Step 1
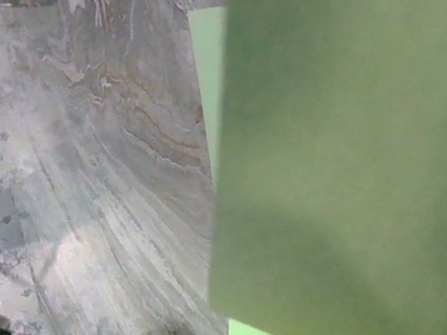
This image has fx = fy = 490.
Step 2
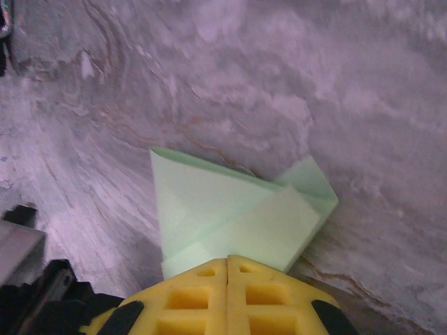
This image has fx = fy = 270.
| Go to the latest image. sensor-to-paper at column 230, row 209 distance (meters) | 0.092 |
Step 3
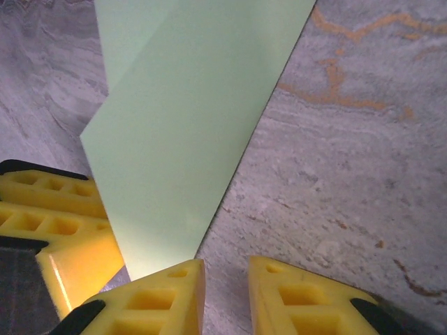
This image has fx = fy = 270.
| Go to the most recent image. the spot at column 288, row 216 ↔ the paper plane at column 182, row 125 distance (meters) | 0.050 |
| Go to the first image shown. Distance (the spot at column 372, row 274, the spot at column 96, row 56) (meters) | 0.137 |
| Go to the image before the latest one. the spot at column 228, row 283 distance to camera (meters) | 0.072 |
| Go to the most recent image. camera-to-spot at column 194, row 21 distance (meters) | 0.087 |
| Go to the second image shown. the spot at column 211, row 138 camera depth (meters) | 0.107 |
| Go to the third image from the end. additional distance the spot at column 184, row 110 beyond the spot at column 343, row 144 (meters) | 0.052 |
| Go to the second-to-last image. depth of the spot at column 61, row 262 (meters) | 0.169 |
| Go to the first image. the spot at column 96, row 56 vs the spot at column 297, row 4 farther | spot at column 96, row 56 |
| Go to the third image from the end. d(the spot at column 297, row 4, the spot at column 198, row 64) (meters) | 0.038 |
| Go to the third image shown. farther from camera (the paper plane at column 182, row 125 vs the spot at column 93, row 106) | spot at column 93, row 106 |
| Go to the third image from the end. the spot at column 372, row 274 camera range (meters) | 0.071 |
